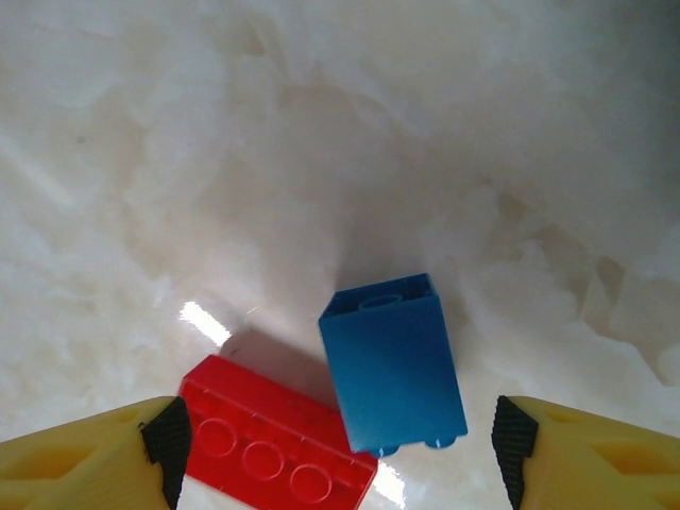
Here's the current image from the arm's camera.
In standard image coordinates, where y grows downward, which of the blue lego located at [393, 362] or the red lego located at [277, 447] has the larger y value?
the red lego

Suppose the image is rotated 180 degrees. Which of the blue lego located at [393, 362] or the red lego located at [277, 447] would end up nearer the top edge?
the red lego

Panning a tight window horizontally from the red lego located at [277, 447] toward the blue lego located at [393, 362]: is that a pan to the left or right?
right

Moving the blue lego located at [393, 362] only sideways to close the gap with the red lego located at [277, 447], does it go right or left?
left

